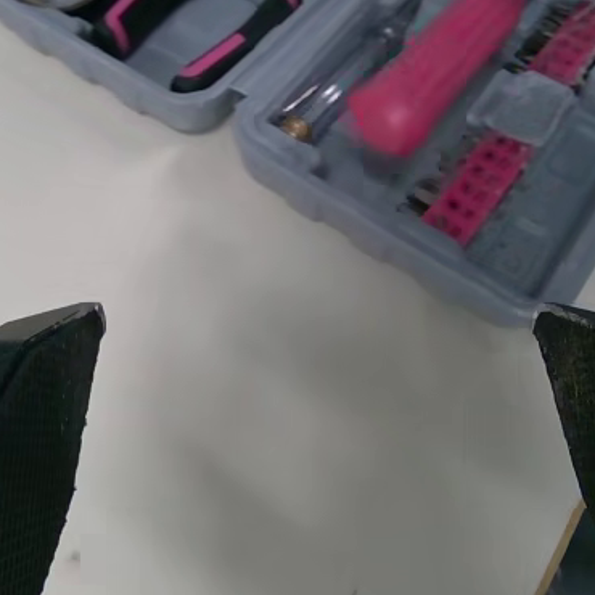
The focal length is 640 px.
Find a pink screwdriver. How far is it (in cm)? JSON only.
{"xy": [398, 108], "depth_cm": 19.4}
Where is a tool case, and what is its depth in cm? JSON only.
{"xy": [534, 253], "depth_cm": 20.0}
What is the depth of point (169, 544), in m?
0.166
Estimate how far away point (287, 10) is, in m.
0.239
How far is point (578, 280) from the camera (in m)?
0.185
